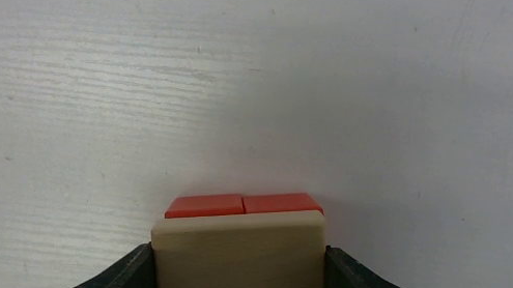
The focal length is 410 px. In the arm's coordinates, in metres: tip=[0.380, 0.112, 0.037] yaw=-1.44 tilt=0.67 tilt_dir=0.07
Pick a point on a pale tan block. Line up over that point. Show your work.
Pale tan block: at (238, 258)
Going straight down, the gripper lands at: (238, 255)
Error right in the image ≈ -0.001 m
Error up in the image ≈ 0.002 m
Image right, in the arm's axes = (cos(yaw), sin(yaw)) = (cos(-1.44), sin(-1.44)) = (0.130, -0.991)
Image up, in the arm's axes = (-sin(yaw), cos(yaw)) = (0.991, 0.130)
Move = error right × image right + error up × image up = -0.001 × (0.130, -0.991) + 0.002 × (0.991, 0.130) = (0.002, 0.001) m
New position = tip + move = (0.380, 0.112) + (0.002, 0.001) = (0.382, 0.113) m
Length of the move = √(0.002² + 0.001²) = 0.002 m
Lined up already (within 0.02 m)? 0.002 < 0.02, so yes
